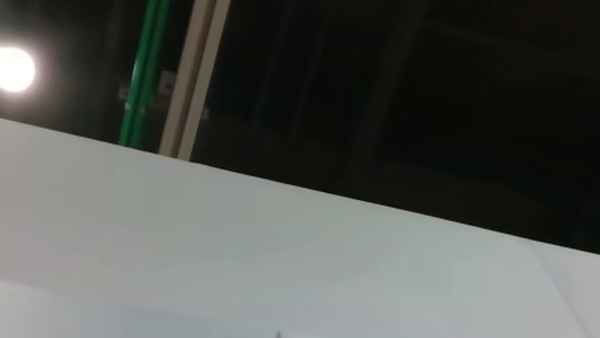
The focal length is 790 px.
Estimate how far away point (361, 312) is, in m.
0.898
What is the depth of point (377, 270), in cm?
100.4
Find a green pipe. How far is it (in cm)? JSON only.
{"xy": [162, 13], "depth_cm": 222.5}
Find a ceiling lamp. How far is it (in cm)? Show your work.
Location: (9, 66)
Edge pixels: (9, 46), (9, 92)
Size in the image = 92 - 46 = 46 px
Actual size ≈ 13.5 cm
Depth = focal length × actual size / size in the image = 790 × 13.5 / 46 = 231.8 cm
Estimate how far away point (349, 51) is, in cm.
234.2
